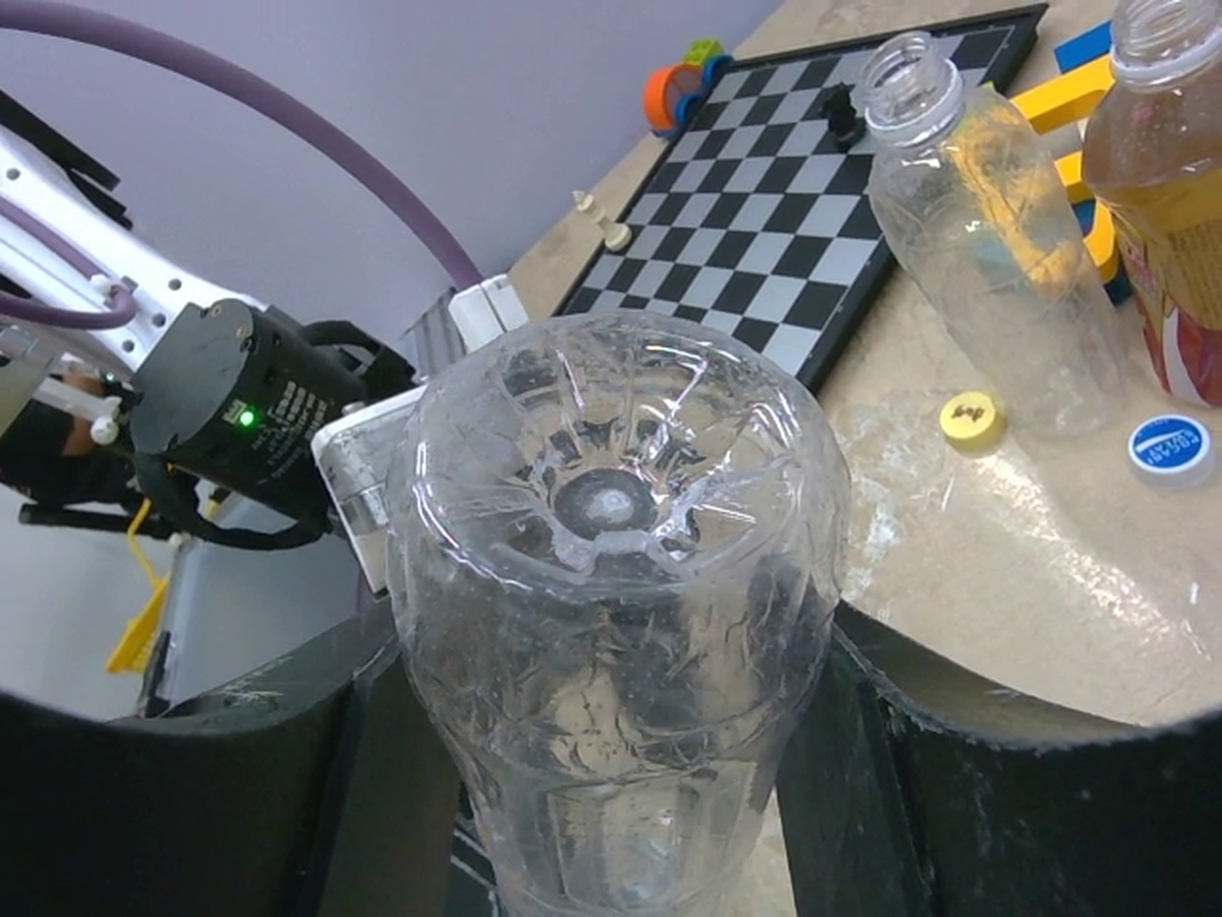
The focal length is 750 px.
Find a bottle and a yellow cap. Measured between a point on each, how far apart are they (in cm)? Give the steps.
Bottle: at (617, 491), depth ≈ 10.3 cm
Yellow cap: at (974, 425), depth ≈ 38.4 cm
Gap in the image plane ≈ 18.2 cm
Depth gap = 38.4 - 10.3 = 28.1 cm
Distance = sqrt(gap in the image plane^2 + depth gap^2) = sqrt(18.2^2 + 28.1^2) = 33.5 cm
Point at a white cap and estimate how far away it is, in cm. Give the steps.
Position in the image: (1173, 444)
Edge pixels: (1171, 415), (1171, 488)
Span in the image = 488 - 415 = 73 px
Real span ≈ 3.2 cm
Distance from the camera = focal length * real span / span in the image = 750 * 3.2 / 73 = 32.9 cm
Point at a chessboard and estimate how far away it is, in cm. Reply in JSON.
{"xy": [757, 243], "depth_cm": 55.4}
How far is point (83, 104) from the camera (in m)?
0.698
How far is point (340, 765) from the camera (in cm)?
7.2
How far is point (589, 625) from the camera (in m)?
0.090
